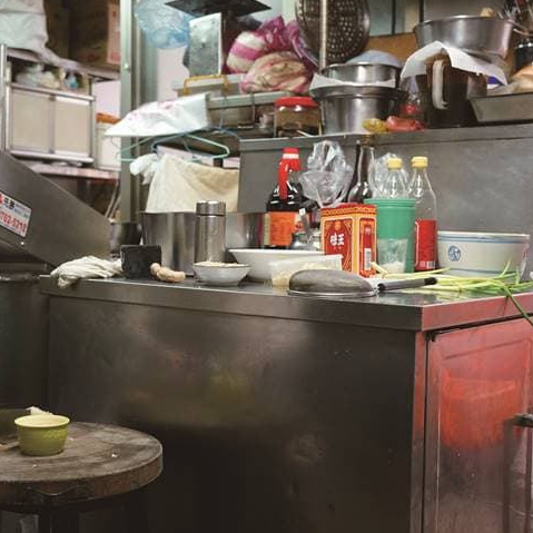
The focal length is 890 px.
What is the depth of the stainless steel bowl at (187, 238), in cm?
243.8
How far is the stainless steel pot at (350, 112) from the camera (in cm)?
277.3
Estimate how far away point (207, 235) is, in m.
2.404
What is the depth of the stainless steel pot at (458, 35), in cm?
278.1
